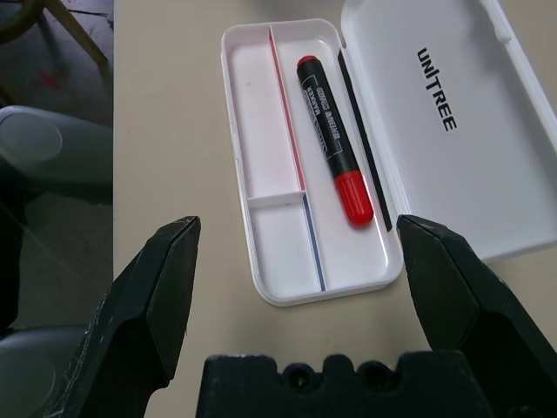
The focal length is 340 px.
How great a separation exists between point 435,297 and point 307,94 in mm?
173

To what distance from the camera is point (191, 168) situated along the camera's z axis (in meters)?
0.221

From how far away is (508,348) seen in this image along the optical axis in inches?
2.84

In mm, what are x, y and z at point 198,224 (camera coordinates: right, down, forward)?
(-25, 5, 116)

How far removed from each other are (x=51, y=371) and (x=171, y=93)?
10.30 inches

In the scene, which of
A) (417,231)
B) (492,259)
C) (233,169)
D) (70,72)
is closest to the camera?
(417,231)

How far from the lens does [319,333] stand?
7.58 inches

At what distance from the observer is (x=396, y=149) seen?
21.1cm

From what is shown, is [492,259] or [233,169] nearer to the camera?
[492,259]

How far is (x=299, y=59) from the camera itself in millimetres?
249

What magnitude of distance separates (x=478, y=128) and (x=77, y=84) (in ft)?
4.506

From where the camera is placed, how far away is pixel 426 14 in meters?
0.190

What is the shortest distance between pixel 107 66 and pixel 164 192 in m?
1.258

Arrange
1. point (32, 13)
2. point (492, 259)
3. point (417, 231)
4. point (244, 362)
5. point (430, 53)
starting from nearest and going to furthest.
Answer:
point (244, 362)
point (417, 231)
point (492, 259)
point (430, 53)
point (32, 13)

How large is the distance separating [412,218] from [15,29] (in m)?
1.317

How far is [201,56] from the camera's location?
25.1cm

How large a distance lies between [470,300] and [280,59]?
21.9 centimetres

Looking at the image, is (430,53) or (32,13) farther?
(32,13)

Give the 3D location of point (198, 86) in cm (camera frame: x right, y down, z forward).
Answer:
(-5.2, -8.6, 24.2)

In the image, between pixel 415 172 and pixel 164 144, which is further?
pixel 164 144

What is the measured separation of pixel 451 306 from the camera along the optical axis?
86 mm

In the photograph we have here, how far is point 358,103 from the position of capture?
0.761 ft

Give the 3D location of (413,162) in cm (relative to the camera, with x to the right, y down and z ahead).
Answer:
(8.2, -2.7, 19.9)
